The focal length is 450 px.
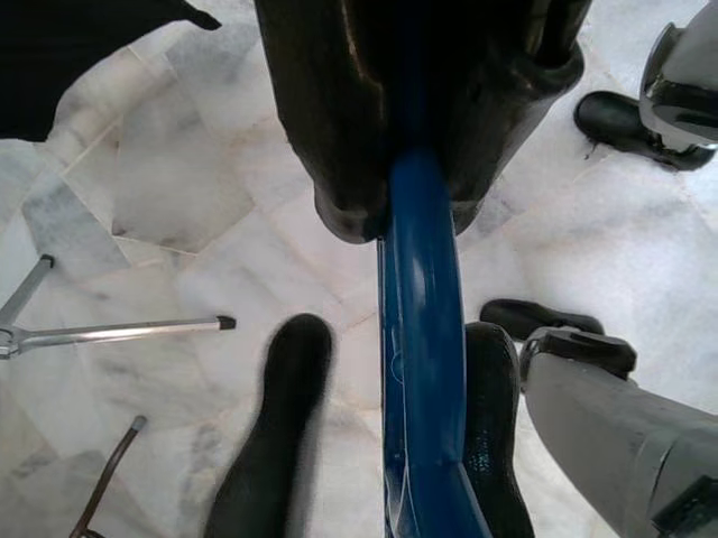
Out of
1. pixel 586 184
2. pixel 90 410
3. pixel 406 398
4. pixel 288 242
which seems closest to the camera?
pixel 406 398

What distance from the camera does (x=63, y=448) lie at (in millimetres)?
1033

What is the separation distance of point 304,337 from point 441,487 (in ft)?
0.182

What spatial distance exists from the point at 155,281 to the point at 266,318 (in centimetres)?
24.7

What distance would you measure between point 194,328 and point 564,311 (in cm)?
63.9

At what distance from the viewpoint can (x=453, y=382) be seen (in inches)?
2.41

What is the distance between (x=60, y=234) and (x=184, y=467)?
0.565 m

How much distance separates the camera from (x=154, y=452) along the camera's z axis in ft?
3.203

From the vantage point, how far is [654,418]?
0.234 m

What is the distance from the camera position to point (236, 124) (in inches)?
31.42

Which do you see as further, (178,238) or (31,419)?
(31,419)

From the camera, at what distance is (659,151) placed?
1.957 ft

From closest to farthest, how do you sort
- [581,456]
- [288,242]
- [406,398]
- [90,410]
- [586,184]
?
1. [406,398]
2. [581,456]
3. [586,184]
4. [288,242]
5. [90,410]

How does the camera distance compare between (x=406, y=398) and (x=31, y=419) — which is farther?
(x=31, y=419)

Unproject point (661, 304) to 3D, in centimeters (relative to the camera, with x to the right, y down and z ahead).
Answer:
(45.2, 4.0, 66.3)

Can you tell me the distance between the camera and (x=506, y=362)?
98 mm

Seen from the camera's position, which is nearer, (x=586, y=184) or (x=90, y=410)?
(x=586, y=184)

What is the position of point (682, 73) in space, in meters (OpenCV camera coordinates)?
(0.252, -0.160, 0.345)

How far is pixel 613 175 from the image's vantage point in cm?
64.9

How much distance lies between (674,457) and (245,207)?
74.0cm

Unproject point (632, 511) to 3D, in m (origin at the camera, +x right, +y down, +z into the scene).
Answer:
(0.140, 0.120, 0.227)

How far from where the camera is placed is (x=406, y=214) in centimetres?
6.3

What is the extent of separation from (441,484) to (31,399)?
126.4 cm
